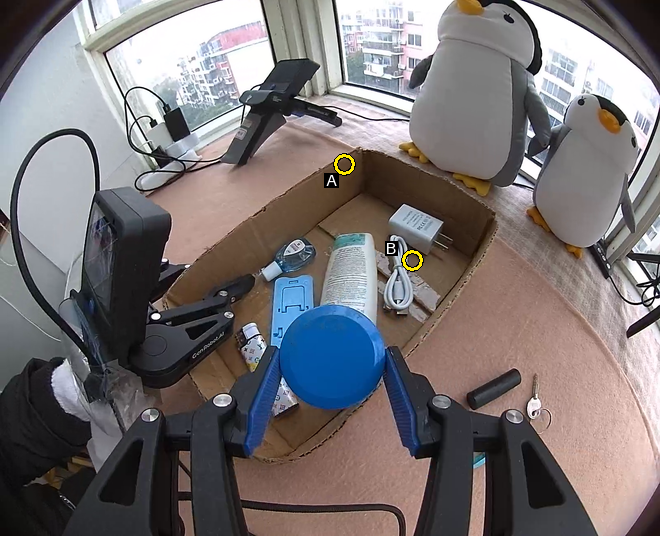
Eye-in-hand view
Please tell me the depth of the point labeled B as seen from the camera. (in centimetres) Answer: 23.8 cm
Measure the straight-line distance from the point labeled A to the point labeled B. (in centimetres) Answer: 12.3 cm
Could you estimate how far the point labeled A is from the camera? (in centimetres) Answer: 24.7 cm
